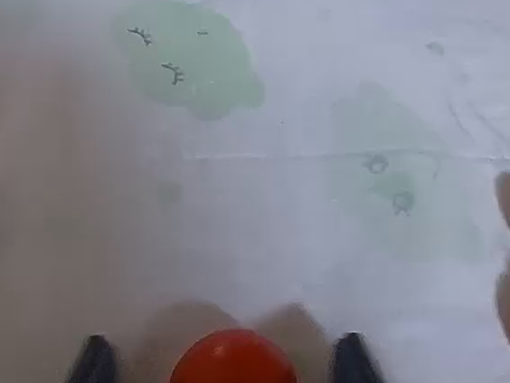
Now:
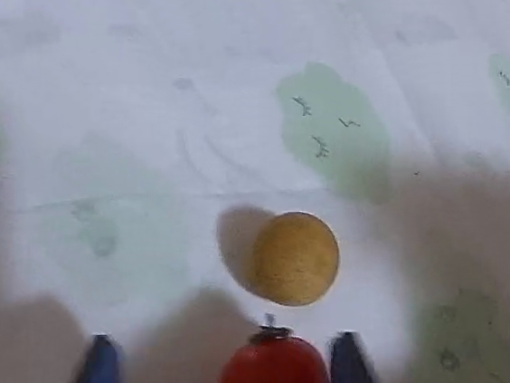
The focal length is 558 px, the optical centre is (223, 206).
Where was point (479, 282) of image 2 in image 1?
out of view
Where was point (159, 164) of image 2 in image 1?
[433, 124]
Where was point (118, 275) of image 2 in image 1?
[416, 231]
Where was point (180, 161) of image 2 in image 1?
[451, 123]
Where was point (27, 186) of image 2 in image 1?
[308, 134]
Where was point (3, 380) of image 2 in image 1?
[313, 338]
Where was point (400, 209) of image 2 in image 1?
out of view
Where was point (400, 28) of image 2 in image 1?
out of view
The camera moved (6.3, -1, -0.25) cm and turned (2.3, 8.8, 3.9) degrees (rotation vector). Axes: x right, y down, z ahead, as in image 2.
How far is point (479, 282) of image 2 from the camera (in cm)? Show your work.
In image 1: out of view, so can't triangulate
Depth by eye ≈ 17.9 cm
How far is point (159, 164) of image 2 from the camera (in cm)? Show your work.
In image 1: (433, 124)
Lens distortion: too large to triangulate
Depth by eye ≈ 18.9 cm
